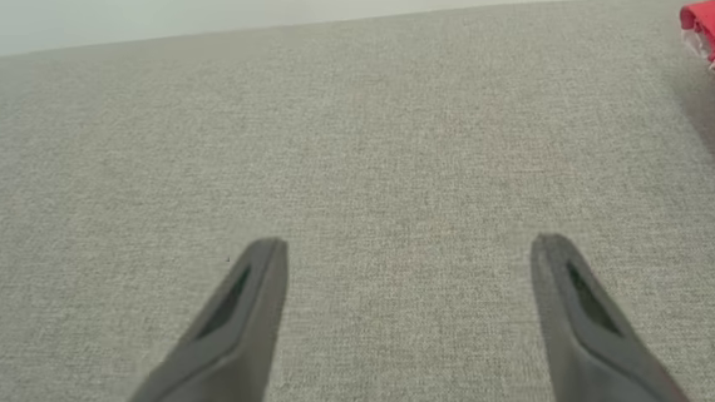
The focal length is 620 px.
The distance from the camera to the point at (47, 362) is 224 mm.
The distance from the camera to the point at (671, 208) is 223 mm.
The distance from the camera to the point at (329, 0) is 646 mm.
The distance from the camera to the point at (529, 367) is 185 mm.
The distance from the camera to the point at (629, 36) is 354 mm.
